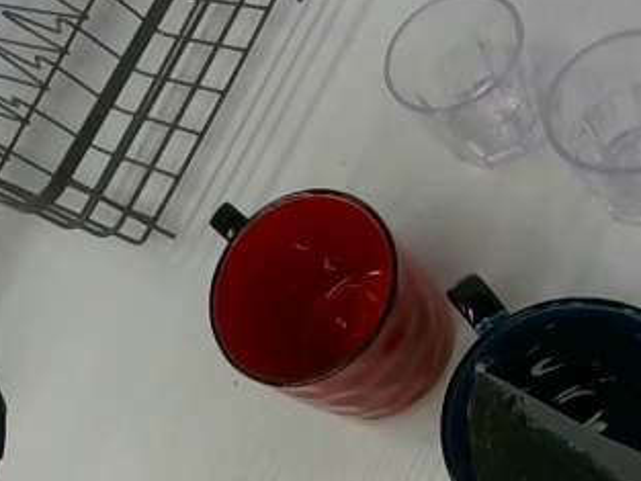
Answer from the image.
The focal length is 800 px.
<question>Estimate the distance from the camera to the point at x=369, y=250. Measure in cm.</question>
<answer>37.4 centimetres</answer>
<question>Can you tell how far the point at x=617, y=74 is from the camera in cm?</question>
<answer>34.3 centimetres</answer>
<question>The point at x=226, y=15 vs the point at x=513, y=248: how much deeper into the scene is the first in cm?</question>
<answer>15.5 centimetres</answer>
<question>Is the camera closer to the point at x=306, y=113 than to the point at x=637, y=33?</question>
<answer>No</answer>
<question>Please report the distance between the lens and the point at x=15, y=60. Measure in cm.</question>
<answer>64.3 centimetres</answer>
<question>distance between the point at x=226, y=15 and the point at x=637, y=33 in cm?</question>
<answer>29.6 centimetres</answer>
